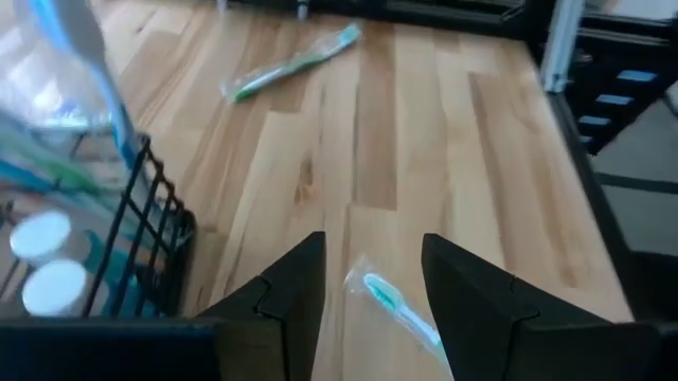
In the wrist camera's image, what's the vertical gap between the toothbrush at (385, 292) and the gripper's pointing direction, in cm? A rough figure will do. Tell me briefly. Jog 9 centimetres down.
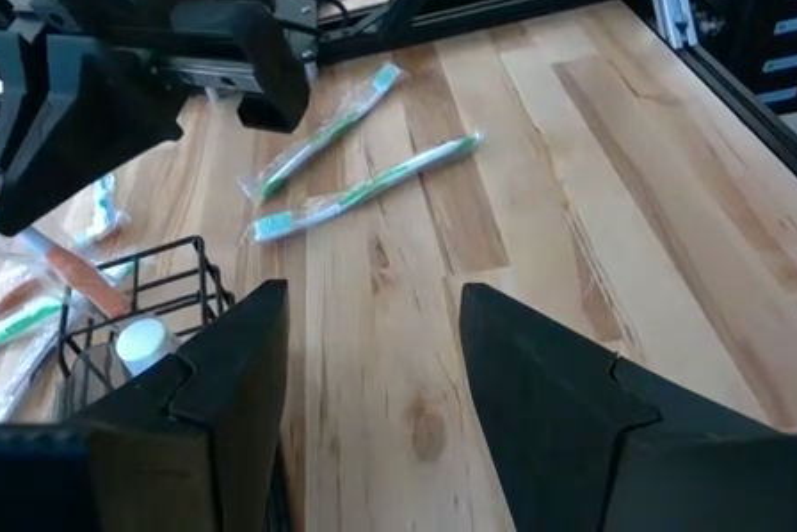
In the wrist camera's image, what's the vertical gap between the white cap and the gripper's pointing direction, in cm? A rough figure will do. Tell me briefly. Jog 8 centimetres down.
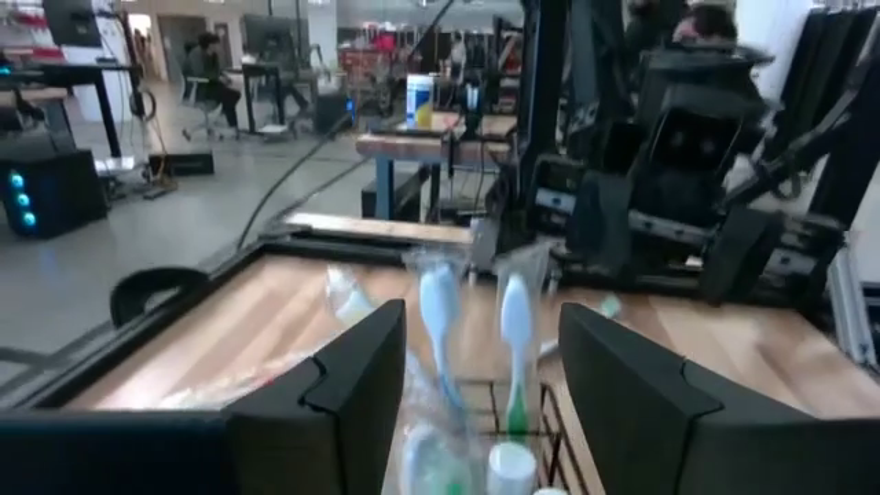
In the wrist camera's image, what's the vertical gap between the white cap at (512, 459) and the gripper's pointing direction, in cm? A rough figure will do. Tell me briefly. Jog 11 centimetres down.
